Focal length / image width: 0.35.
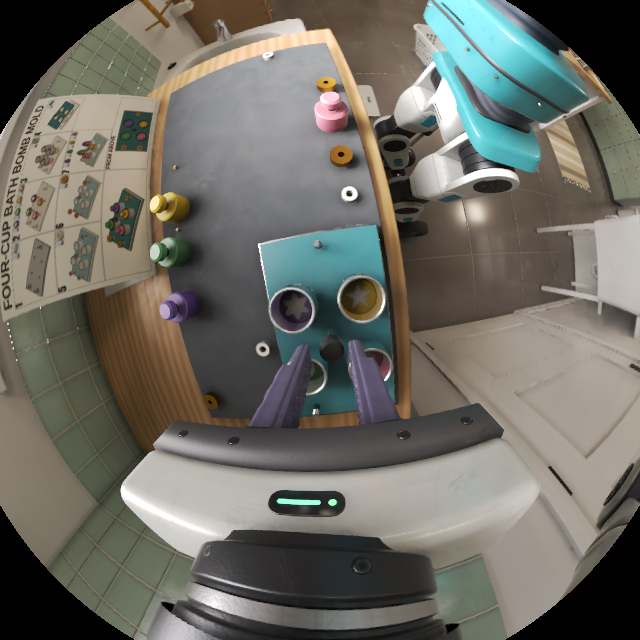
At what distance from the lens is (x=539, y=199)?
879 millimetres

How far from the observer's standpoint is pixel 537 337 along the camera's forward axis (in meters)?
0.721

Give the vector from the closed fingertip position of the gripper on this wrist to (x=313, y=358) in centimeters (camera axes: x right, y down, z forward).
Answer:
(-1.7, 1.1, 4.4)

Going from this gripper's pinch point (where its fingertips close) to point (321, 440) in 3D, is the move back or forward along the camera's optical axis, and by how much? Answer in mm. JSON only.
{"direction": "back", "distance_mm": 139}

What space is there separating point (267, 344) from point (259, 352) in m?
0.017

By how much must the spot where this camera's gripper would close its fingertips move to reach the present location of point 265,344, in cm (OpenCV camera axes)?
(-8.4, 0.1, 9.3)

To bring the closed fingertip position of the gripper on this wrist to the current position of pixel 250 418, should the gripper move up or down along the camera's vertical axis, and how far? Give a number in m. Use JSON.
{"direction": "down", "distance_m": 0.136}

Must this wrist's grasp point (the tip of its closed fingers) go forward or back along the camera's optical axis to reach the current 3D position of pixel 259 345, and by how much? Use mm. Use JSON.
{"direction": "forward", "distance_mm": 94}

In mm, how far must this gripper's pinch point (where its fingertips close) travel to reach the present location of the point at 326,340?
14

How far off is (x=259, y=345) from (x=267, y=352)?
1.5 centimetres

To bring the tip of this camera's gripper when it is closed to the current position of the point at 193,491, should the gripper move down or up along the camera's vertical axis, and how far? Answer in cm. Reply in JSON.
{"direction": "down", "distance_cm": 1.6}

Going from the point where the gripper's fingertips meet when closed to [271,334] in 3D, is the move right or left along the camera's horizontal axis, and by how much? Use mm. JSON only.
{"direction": "left", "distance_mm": 77}

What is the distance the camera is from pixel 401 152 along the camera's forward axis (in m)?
0.635

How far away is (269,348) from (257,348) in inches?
0.69

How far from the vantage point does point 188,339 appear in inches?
12.52

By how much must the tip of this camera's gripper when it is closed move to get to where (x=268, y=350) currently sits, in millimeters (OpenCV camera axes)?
(-81, 10, 95)

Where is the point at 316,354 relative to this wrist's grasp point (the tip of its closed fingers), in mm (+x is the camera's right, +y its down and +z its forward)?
(-14, 9, 58)

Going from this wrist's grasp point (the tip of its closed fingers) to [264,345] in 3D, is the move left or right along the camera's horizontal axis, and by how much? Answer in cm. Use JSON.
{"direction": "left", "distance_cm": 8.6}

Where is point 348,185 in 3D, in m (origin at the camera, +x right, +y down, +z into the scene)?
(0.037, -0.175, 0.253)

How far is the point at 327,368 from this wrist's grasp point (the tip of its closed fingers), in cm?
6.9
